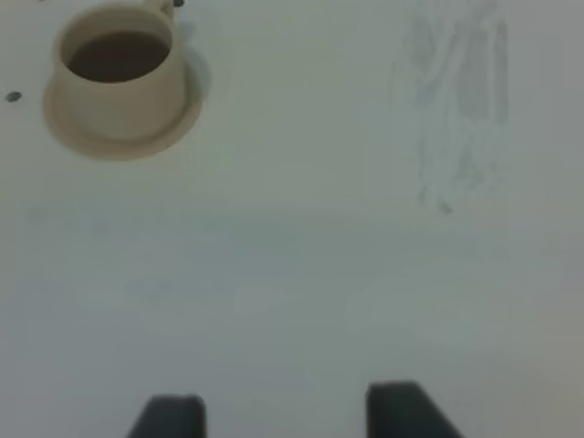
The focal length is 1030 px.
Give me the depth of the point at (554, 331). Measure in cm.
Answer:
41.2 centimetres
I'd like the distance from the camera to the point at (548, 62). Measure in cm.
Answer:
50.1 centimetres
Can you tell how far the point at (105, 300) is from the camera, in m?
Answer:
0.417 metres
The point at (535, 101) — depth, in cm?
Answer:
48.5 centimetres
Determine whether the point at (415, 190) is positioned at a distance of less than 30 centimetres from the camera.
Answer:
No
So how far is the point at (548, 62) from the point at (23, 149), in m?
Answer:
0.252 metres
